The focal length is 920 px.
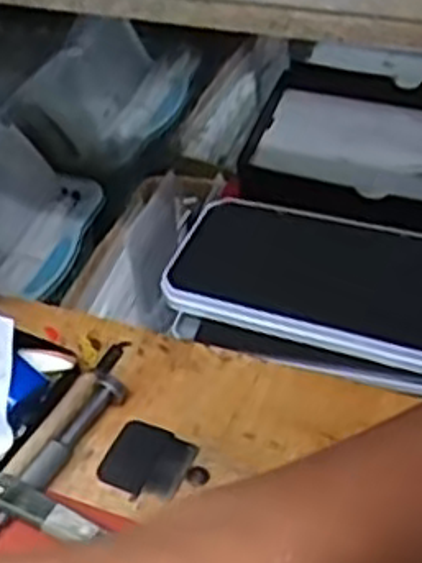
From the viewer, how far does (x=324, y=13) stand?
0.356m

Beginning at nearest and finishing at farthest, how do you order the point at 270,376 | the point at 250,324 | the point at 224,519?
1. the point at 224,519
2. the point at 270,376
3. the point at 250,324

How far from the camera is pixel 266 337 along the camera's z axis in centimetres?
53.9

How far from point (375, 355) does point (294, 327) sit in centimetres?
4.7

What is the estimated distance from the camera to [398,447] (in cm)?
31.4

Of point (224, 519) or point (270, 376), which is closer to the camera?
point (224, 519)

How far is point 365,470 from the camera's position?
306 mm

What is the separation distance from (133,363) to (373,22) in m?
0.230

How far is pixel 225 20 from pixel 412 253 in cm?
23.5

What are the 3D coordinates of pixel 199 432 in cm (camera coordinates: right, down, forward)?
(-0.6, 7.7, 46.5)

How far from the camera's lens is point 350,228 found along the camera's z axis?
57.5cm

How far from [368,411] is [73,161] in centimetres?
41.3

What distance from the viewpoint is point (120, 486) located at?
0.444m

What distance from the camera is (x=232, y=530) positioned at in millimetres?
288

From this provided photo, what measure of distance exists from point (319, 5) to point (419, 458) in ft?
0.559

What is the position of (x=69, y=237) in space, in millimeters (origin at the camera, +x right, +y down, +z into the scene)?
(-112, -35, 729)

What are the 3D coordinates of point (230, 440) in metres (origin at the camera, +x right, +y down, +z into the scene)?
(0.010, 0.080, 0.461)

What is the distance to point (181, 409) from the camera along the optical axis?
0.476m

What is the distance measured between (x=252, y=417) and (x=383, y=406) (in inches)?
2.57

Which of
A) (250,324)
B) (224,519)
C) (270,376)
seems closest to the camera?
(224,519)

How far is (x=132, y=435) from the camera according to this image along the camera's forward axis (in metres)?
0.463
